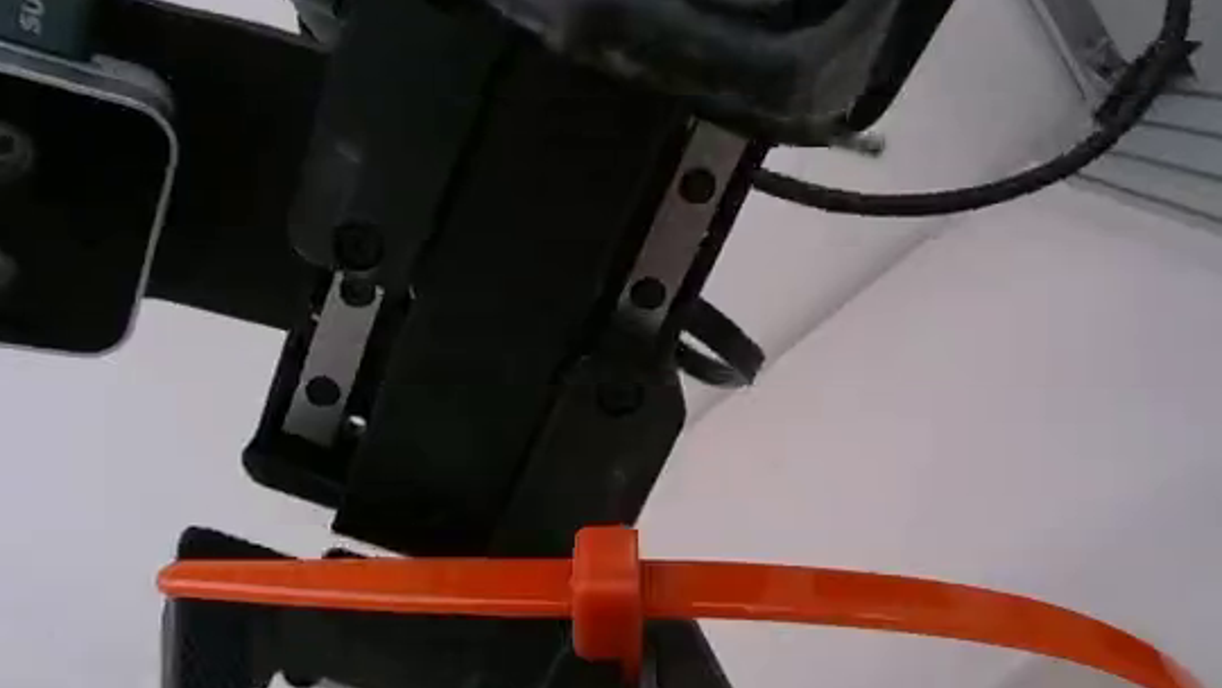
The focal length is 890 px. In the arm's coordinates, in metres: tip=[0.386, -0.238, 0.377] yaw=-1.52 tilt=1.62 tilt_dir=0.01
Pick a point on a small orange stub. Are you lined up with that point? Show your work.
Small orange stub: pixel (607, 623)
Spot straight below the gripper: (635, 641)
Gap right in the picture ~ 0.007 m (measured parallel to the ground, though from here the point appears left of the landing spot)
Gap up in the picture ~ -0.011 m (measured parallel to the ground, though from here the point appears above the landing spot)
Picture right, in the arm's axes = (cos(yaw), sin(yaw)) = (cos(-1.52), sin(-1.52)) = (0.051, -0.999)
Picture up, in the arm's axes = (-sin(yaw), cos(yaw)) = (0.999, 0.051)
Move = gap right * picture right + gap up * picture up = 0.007 * (0.051, -0.999) + (-0.011) * (0.999, 0.051) = (-0.011, -0.008) m
Target = tip + move = (0.386, -0.238) + (-0.011, -0.008) = (0.375, -0.246) m
Distance to move = sqrt((-0.011)**2 + (-0.008)**2) = 0.014 m
Lined up (within 0.02 m)? 0.014 < 0.02, so yes
